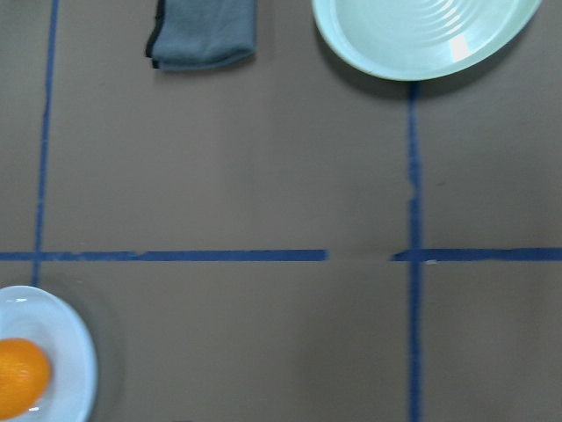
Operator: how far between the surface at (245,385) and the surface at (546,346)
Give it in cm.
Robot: A straight line from the surface at (245,385) to the surface at (546,346) would be 24.5 centimetres long.
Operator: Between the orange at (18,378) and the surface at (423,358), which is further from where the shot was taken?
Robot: In terms of distance to the camera, between the surface at (423,358) and the orange at (18,378) the larger belongs to the orange at (18,378).
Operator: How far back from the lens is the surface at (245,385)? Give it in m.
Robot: The surface at (245,385) lies at roughly 0.365 metres from the camera.
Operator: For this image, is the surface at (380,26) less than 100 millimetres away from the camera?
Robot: Nope.
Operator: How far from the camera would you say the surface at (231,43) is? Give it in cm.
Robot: Relative to the camera, the surface at (231,43) sits at a depth of 39.2 centimetres.
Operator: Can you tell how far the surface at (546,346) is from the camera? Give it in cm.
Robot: The distance between the lens and the surface at (546,346) is 30.0 centimetres.
